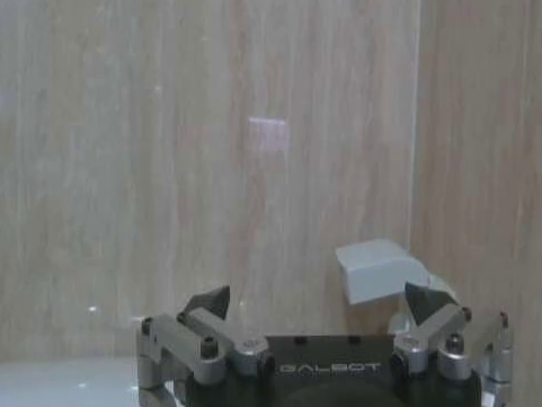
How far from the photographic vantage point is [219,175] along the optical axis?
0.573 m

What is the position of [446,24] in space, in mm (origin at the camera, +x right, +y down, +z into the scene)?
(245, -187, 482)

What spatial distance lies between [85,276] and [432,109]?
0.544 metres

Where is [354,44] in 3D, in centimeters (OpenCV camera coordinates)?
(13.3, -18.8, 56.3)

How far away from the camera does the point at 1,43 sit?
1.784 ft

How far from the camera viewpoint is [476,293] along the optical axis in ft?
1.324

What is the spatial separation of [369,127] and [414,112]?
76 millimetres

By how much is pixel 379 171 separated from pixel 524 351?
0.292 m

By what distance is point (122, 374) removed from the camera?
18.18 inches

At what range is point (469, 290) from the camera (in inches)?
16.47

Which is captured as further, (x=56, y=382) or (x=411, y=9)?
(x=411, y=9)

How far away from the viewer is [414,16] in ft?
1.842

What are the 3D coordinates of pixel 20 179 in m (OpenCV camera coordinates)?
(-0.354, -0.026, 0.559)

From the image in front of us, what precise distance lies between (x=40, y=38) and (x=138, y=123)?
0.157 meters

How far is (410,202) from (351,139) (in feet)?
0.405

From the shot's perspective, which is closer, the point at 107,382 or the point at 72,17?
the point at 107,382

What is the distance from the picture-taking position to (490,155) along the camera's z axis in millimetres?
384

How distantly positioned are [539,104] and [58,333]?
0.652 m

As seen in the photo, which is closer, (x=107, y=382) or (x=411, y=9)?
(x=107, y=382)

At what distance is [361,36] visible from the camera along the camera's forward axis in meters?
0.563

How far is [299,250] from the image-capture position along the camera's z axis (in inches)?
22.94
